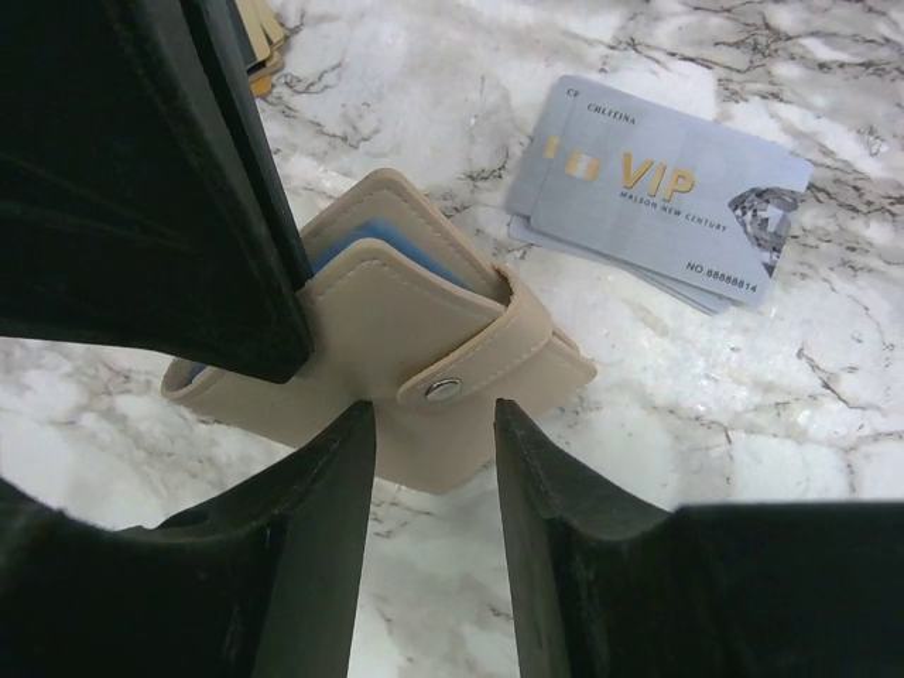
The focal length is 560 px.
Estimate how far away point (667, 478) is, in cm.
19.9
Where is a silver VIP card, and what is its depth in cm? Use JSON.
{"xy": [660, 189], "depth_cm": 19.6}
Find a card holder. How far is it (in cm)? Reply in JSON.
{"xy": [413, 342], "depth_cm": 12.7}
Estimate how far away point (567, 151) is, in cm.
20.1
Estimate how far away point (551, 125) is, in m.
0.203
